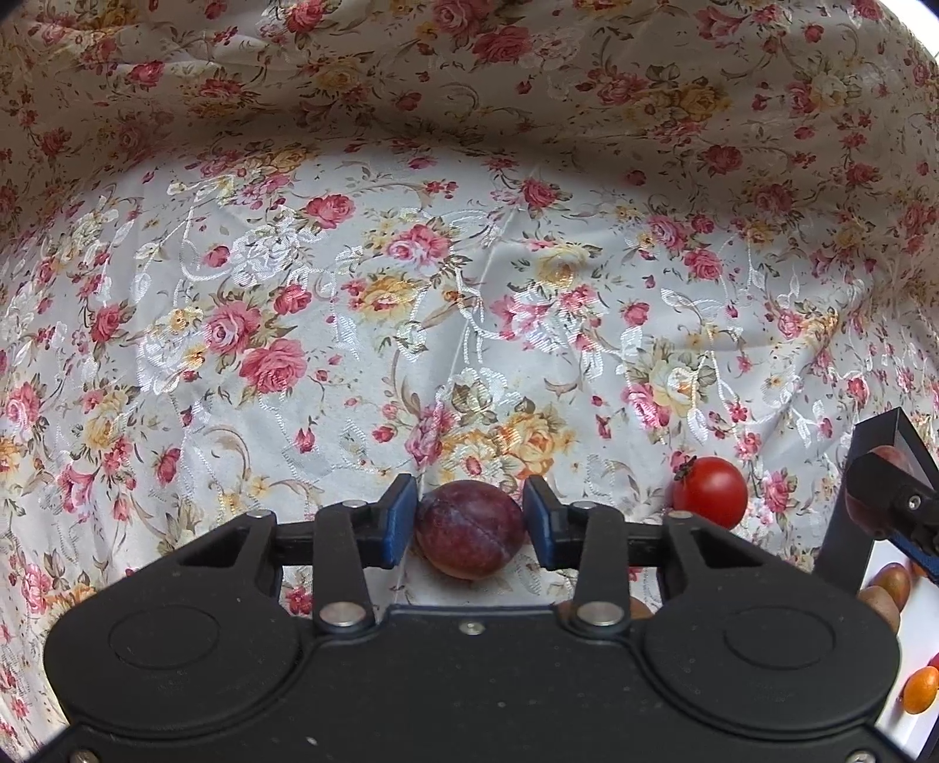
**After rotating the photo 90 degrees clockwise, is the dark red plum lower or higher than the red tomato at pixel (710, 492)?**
Higher

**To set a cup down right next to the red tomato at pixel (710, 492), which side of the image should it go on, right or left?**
Right

